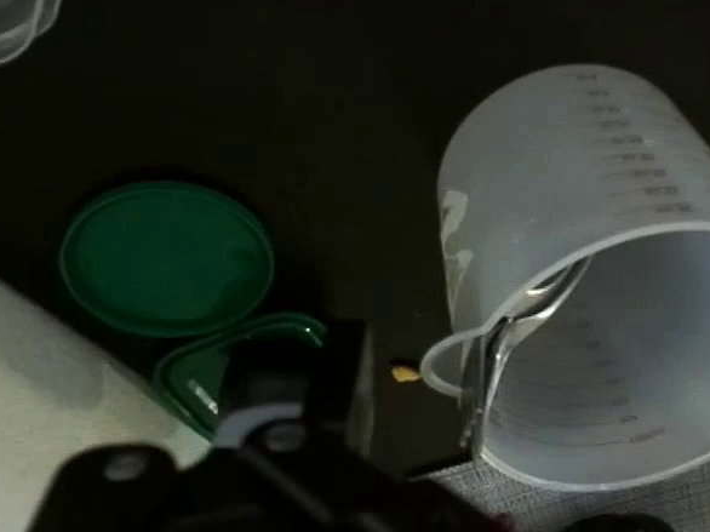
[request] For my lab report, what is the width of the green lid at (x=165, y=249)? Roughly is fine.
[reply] Roughly 0.09 m.
